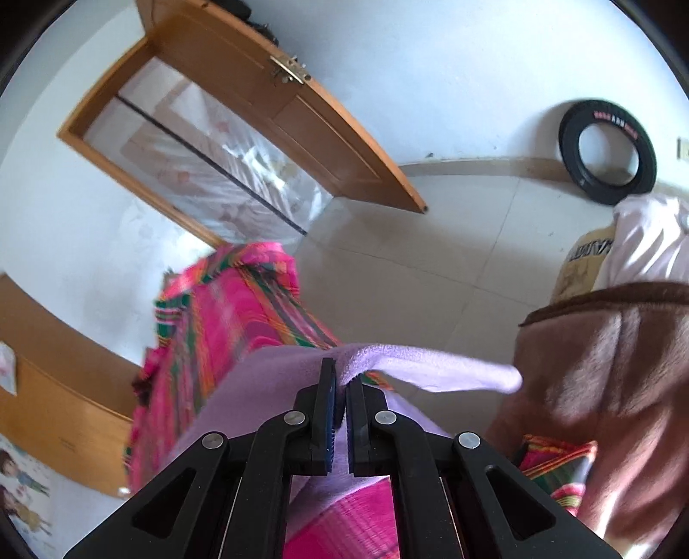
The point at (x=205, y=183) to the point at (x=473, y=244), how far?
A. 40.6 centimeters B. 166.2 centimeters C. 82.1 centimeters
B.

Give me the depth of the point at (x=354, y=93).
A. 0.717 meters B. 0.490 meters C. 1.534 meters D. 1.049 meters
D.

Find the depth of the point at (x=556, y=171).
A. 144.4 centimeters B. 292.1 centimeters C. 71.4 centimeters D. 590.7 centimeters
C.

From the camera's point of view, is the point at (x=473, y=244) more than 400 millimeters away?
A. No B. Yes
B.

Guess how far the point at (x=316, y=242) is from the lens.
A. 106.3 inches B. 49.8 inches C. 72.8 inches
C.

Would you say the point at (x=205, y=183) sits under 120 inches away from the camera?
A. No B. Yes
B.

